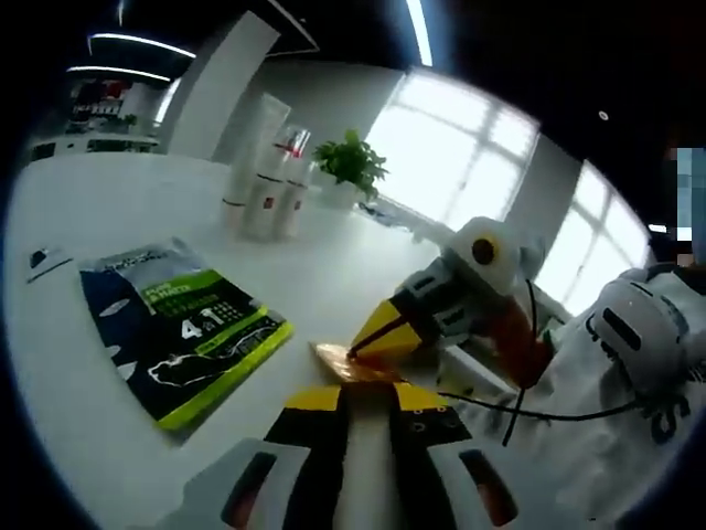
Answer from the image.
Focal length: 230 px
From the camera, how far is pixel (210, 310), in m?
0.13 m
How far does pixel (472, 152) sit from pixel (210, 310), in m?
2.70 m
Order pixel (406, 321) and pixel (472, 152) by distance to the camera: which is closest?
pixel (406, 321)
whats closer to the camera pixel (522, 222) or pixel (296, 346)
pixel (296, 346)
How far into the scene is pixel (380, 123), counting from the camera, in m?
2.25 m
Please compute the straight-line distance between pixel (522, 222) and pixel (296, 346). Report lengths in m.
2.66 m
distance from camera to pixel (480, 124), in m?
1.95 m
